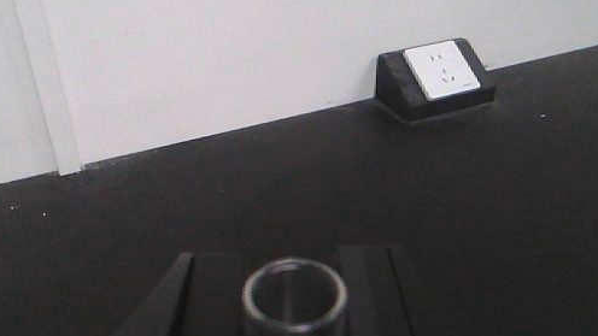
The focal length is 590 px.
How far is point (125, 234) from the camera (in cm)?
61.3
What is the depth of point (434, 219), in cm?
62.6
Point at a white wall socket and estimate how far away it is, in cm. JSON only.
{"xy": [441, 71], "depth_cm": 83.4}
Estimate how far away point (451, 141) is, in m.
0.764
